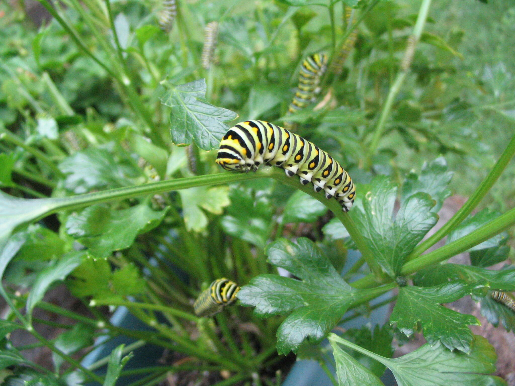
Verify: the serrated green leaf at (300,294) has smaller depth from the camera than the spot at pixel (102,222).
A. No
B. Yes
B
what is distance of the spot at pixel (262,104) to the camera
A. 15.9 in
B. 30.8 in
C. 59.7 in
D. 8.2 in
D
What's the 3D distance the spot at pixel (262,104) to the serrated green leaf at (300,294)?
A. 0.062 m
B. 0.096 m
B
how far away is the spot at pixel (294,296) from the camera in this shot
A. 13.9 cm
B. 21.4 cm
A
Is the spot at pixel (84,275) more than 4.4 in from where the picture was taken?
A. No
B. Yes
B
